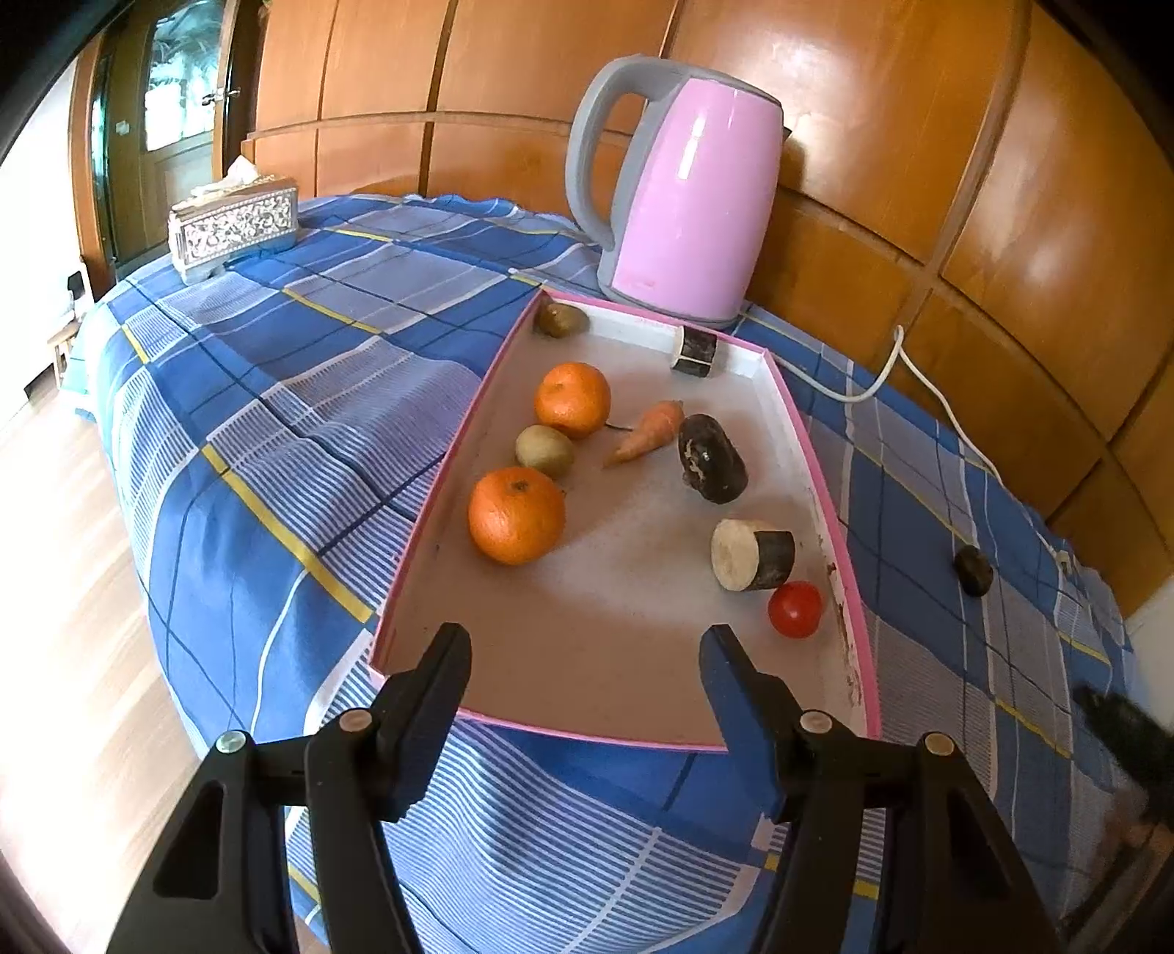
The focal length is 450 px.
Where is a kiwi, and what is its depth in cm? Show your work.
Pixel: (544, 450)
Endpoints: (517, 438), (572, 462)
Span in pixels = √((572 - 517)² + (462 - 438)²) = 60 px
Real span ≈ 2.8 cm
Distance from the camera = focal length × real span / span in pixels = 450 × 2.8 / 60 = 21.0 cm
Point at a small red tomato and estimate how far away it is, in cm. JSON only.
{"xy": [795, 607], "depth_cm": 17.7}
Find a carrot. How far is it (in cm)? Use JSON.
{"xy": [646, 431], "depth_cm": 24.5}
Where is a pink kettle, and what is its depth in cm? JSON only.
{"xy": [687, 199], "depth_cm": 29.4}
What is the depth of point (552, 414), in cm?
22.7
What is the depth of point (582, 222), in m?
0.330
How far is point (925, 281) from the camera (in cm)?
36.3
